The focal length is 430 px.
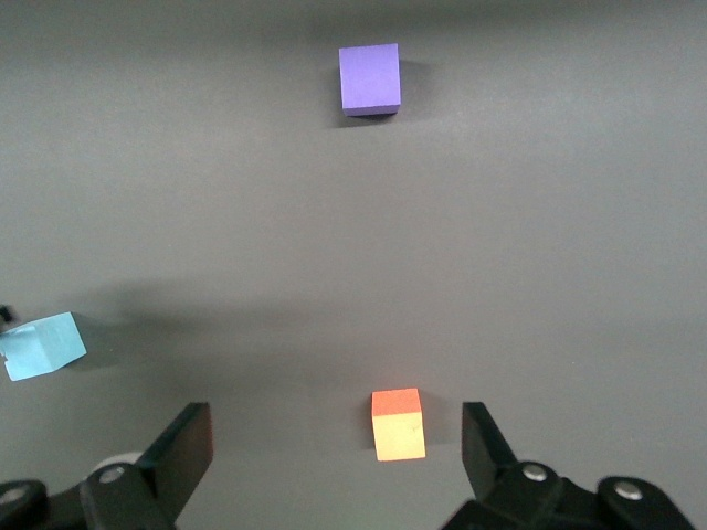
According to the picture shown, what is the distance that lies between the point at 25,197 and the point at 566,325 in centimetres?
71.3

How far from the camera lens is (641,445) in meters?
0.575

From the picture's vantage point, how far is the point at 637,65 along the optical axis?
1.577 ft

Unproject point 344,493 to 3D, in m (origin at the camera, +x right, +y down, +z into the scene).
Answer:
(-0.018, 0.326, 0.612)

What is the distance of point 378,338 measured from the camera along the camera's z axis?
56.1cm

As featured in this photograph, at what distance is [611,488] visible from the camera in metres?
0.098

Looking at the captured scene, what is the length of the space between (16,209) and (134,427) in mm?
334

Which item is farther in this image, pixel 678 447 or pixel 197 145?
pixel 678 447

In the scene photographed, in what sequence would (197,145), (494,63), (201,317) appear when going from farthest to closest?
(201,317), (197,145), (494,63)

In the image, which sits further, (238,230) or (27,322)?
(27,322)

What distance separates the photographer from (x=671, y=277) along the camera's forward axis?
1.730 ft

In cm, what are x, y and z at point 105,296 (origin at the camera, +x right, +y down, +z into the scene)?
(-33.6, 4.0, 56.8)

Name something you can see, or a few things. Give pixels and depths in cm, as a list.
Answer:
- purple block (369, 77): 43.8 cm
- blue block (42, 343): 52.3 cm
- orange block (398, 423): 52.0 cm

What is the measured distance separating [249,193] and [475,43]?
318mm

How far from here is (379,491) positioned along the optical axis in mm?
609

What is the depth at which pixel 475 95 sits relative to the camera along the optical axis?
49.5 cm

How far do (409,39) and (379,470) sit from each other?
56.3cm

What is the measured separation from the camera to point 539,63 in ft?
1.591
